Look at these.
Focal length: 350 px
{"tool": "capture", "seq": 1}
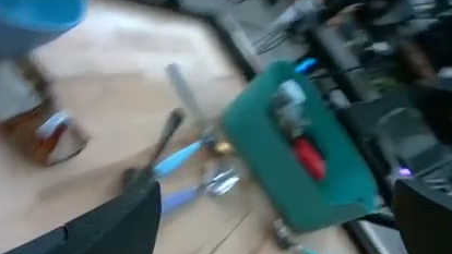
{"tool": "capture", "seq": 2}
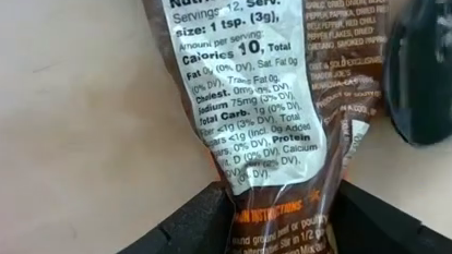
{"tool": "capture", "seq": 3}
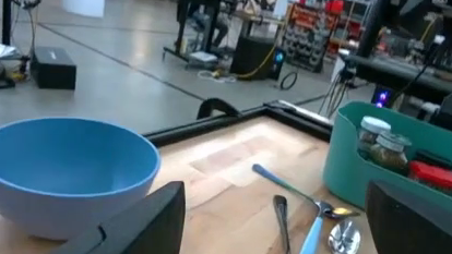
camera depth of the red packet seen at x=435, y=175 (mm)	452
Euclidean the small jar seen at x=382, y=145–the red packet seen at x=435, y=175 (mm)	77
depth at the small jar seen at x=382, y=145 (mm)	479
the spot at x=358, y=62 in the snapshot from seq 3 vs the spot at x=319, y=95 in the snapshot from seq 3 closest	spot at x=358, y=62 in the snapshot from seq 3
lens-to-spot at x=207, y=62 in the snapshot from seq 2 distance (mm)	91
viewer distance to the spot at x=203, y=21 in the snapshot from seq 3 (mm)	5128
